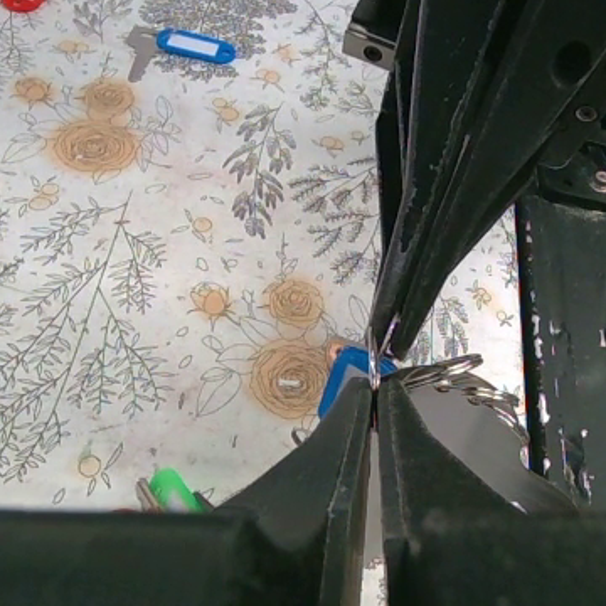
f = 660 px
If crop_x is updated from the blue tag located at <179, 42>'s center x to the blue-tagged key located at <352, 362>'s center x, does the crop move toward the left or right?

right

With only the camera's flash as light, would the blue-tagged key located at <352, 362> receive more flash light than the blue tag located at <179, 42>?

yes

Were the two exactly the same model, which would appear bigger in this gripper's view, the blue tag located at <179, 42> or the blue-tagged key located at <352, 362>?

the blue-tagged key

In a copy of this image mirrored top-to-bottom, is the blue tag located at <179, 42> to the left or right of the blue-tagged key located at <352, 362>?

left

